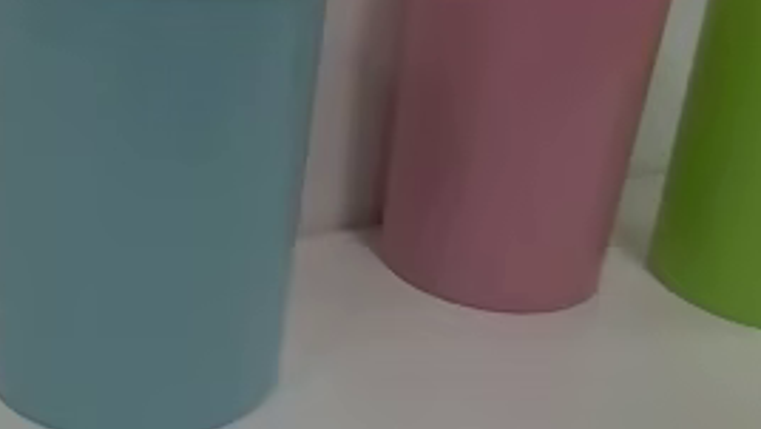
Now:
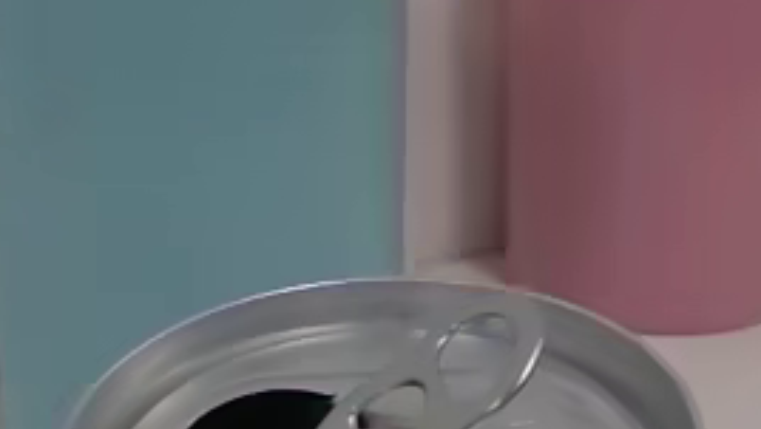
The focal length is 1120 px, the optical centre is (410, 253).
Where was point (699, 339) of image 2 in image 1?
[518, 317]
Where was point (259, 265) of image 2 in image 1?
[193, 249]
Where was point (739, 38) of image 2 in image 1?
[572, 97]
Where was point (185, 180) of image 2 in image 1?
[148, 188]
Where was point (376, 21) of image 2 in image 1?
[293, 86]
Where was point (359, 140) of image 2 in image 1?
[272, 167]
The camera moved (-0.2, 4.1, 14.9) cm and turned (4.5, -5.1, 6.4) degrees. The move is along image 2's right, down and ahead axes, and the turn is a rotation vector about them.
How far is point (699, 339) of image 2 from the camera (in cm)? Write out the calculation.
In image 1: (518, 317)
Lens distortion: small
Without the rotation = (518, 317) rotated by (-4.5, 5.1, -6.4) degrees = (632, 389)
Disparity in x = 632 − 699 = -67 px
Pixels from centre = 632 − 410 = 222 px
Depth = (focal length × move right − pixels from centre × move ahead) / disparity = (1120 × (-0.2) − 222 × 14.9) / (-67) = (-224 − 3307.8) / (-67) = -3531.8 / (-67) = 52.7 cm
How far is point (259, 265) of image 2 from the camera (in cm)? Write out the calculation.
In image 1: (193, 249)
Lens distortion: small
Without the rotation = (193, 249) rotated by (-4.5, 5.1, -6.4) degrees = (300, 355)
Disparity in y = 355 − 265 = 90 px
Pixels from centre = 355 − 253 = 102 px
Depth = (focal length × move down − pixels from centre × move ahead) / disparity = (1120 × 4.1 − 102 × 14.9) / 90 = (4592 − 1519.8) / 90 = 3072.2 / 90 = 34.1 cm
